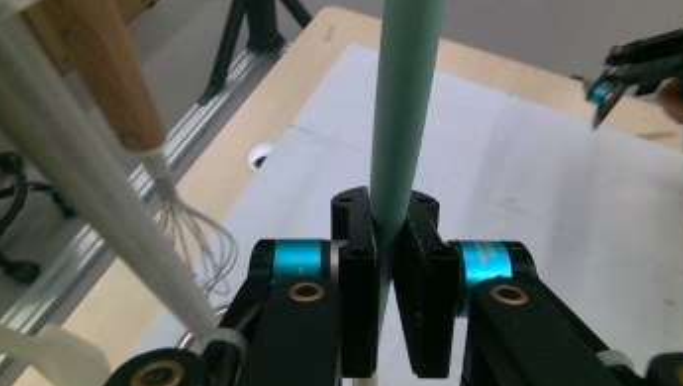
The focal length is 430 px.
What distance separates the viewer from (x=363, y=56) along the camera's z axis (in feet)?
2.154

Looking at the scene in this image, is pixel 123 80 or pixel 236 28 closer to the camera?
pixel 123 80

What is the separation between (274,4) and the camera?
4.833 feet

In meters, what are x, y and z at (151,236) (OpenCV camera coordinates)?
(-0.073, 0.017, 0.163)

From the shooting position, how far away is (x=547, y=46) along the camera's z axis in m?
1.669

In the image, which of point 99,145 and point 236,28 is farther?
point 236,28

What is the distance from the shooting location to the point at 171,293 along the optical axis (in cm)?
19.8

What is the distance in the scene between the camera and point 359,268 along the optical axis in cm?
8.2

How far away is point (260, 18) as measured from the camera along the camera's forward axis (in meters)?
1.473

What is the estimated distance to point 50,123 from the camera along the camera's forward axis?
10.8 cm

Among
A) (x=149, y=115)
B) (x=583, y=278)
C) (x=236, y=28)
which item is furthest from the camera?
(x=236, y=28)

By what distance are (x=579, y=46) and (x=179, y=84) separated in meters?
1.510

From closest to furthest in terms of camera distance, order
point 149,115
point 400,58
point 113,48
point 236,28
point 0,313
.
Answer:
point 400,58 → point 113,48 → point 149,115 → point 0,313 → point 236,28

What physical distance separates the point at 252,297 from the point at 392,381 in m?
0.365

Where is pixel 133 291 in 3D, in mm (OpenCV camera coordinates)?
(-215, 103, 440)

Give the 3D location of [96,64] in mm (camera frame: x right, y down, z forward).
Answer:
(-90, -47, 158)

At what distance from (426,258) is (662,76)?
401mm

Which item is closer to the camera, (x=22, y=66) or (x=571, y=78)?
(x=22, y=66)

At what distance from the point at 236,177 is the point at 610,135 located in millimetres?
507

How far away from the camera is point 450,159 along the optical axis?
553 mm

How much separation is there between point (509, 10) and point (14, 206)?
6.056ft

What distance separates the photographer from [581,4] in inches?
72.32

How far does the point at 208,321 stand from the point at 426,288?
0.634ft
